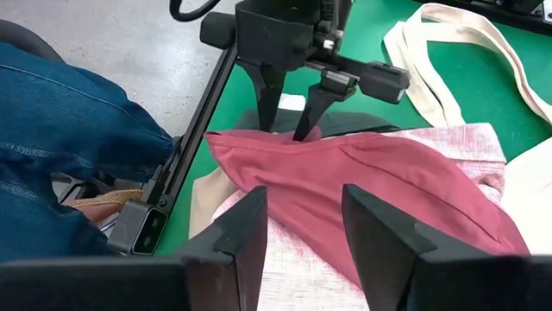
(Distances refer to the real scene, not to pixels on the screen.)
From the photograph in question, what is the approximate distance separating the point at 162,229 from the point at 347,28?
36.4 centimetres

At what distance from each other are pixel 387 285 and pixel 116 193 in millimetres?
970

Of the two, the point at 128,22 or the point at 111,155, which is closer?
the point at 111,155

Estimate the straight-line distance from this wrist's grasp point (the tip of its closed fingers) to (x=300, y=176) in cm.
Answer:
12.4

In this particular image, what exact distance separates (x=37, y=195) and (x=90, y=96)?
0.644 ft

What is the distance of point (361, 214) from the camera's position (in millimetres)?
92

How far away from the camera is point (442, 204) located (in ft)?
0.685

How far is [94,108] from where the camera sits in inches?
19.27

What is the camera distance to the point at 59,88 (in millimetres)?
470

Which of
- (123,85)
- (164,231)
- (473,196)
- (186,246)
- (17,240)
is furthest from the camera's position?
(123,85)

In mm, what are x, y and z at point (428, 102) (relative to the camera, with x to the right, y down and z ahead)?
(195, -68, 354)

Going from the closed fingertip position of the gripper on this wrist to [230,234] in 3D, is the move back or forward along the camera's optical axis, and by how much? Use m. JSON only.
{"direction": "back", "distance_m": 0.039}

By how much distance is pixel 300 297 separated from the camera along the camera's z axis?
0.191 meters

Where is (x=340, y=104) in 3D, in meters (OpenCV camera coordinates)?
(0.084, -0.066, 0.360)

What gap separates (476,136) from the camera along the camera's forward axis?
24.4cm

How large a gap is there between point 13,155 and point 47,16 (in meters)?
1.491

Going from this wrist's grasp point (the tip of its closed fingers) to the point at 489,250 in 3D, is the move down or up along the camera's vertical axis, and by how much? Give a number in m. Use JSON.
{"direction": "down", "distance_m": 0.050}

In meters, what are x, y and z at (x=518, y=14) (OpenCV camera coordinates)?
(0.352, -0.204, 0.400)

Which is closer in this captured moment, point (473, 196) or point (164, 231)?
point (473, 196)

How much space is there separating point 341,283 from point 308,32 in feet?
0.575

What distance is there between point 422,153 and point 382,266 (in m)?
0.171

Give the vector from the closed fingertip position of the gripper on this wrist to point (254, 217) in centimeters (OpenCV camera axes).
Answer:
(-1.7, -0.1, -2.7)

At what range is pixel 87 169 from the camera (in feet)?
1.700

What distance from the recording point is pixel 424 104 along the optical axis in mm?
355

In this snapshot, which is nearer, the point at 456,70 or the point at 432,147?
the point at 432,147

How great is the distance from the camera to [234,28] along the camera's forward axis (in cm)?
24.7

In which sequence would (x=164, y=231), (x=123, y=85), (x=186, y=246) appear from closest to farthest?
(x=186, y=246) < (x=164, y=231) < (x=123, y=85)
